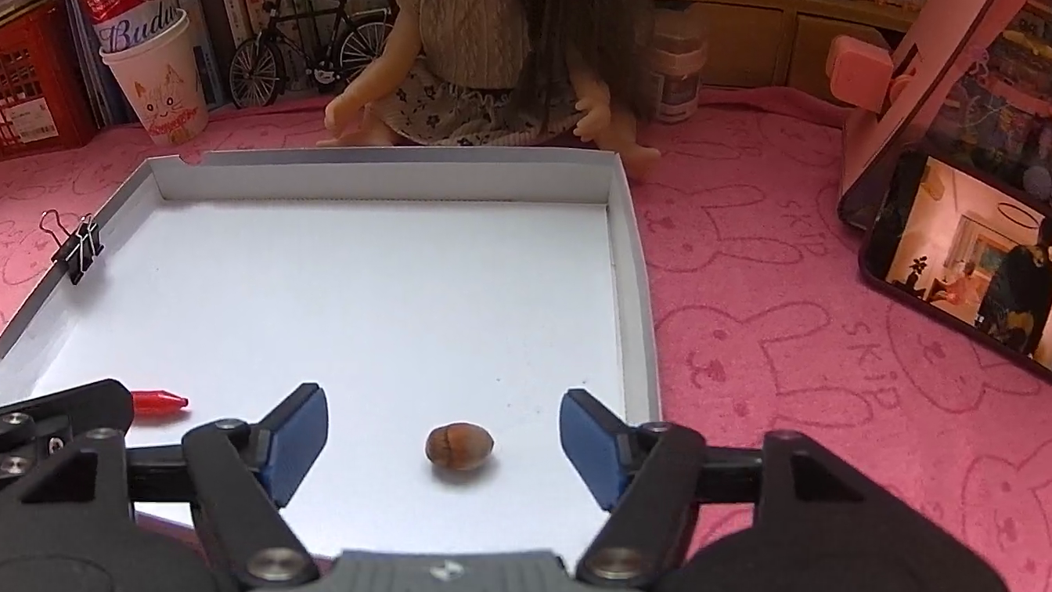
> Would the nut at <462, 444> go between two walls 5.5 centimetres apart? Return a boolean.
true
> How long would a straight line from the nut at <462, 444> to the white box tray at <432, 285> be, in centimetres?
Approximately 10.1 centimetres.
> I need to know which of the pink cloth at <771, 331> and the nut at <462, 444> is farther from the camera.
I think the pink cloth.
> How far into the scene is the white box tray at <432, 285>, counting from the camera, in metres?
Its depth is about 0.287 metres.
